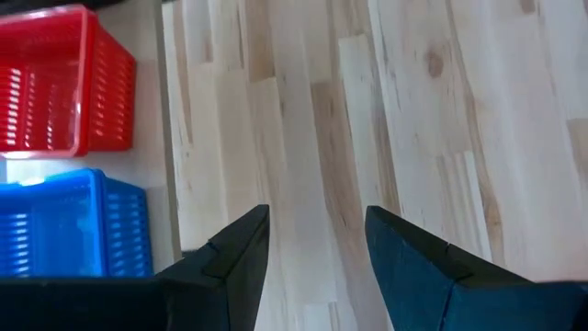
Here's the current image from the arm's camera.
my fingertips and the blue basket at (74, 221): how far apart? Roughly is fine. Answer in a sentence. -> Measured from the fingertips, the blue basket at (74, 221) is 29 cm away.
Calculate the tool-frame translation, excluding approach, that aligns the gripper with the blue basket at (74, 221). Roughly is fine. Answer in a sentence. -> In the tool frame, pointing the fingers straight at the blue basket at (74, 221) calls for a shift of 23 cm to the left and 9 cm down.
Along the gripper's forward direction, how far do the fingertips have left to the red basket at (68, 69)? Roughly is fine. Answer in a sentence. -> The gripper's remaining advance to be level with the red basket at (68, 69) is 22 cm.
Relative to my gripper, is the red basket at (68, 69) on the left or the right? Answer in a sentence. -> To bring the tool in line with the red basket at (68, 69), nudge it left.
